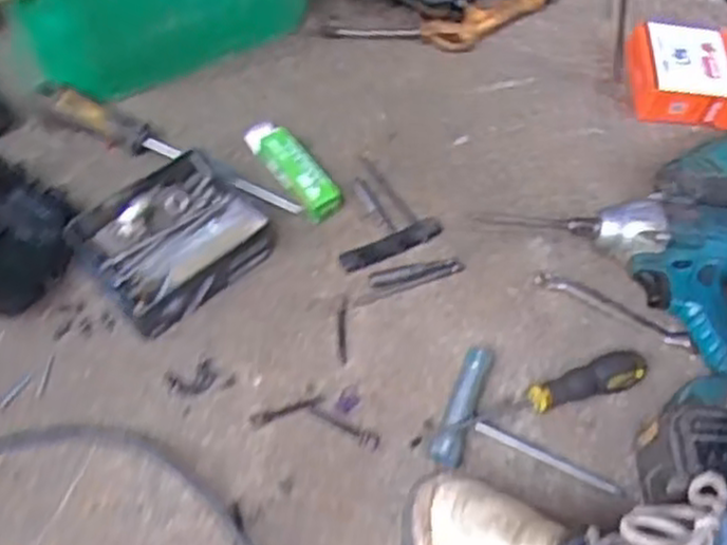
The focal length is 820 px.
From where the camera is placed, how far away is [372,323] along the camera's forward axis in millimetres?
640

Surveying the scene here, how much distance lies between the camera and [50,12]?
0.65m

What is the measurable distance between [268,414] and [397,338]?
118mm

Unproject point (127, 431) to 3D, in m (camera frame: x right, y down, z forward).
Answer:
(-0.167, 0.112, 0.573)

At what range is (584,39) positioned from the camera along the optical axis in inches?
32.85

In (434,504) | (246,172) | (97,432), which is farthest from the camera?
(246,172)

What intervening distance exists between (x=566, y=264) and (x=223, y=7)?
1.162 feet

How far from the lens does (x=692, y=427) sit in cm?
54.0

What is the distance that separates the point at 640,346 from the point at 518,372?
10.6 centimetres

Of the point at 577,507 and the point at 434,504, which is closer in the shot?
the point at 434,504

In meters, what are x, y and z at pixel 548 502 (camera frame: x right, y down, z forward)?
(0.131, 0.163, 0.587)

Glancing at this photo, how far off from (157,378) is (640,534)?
0.34 meters

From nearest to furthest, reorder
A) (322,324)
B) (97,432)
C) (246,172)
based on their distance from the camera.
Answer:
(97,432)
(322,324)
(246,172)

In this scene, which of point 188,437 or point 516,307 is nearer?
point 188,437

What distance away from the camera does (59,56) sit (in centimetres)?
68.6

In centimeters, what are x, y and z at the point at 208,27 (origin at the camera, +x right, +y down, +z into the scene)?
(-13.1, -20.6, 68.7)

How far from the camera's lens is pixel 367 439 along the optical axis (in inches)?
23.21

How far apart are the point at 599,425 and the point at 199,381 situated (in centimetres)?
29.8

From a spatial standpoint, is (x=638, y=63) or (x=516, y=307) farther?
(x=638, y=63)

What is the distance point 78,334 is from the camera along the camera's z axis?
60.6cm

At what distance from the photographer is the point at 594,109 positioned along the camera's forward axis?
2.589 feet

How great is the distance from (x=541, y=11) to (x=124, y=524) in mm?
627

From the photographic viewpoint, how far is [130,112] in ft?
2.35
